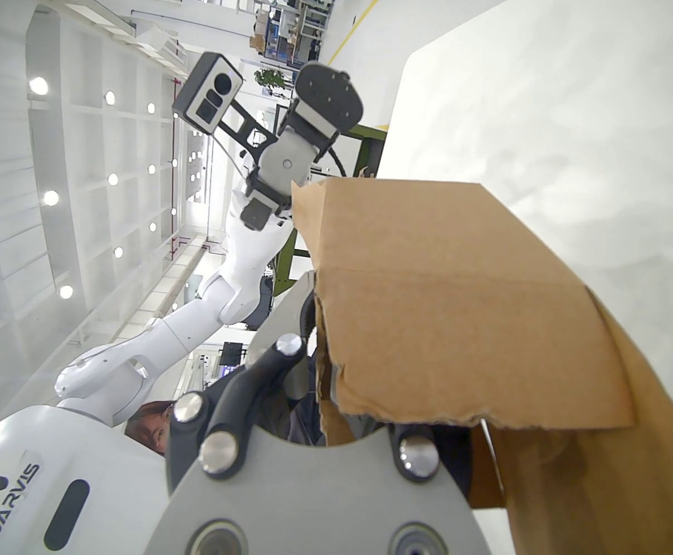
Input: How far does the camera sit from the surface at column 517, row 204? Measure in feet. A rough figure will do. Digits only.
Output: 1
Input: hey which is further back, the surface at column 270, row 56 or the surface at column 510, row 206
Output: surface at column 270, row 56
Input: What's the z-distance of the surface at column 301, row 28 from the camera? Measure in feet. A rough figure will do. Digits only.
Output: 13
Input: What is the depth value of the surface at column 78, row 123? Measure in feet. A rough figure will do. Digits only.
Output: 12
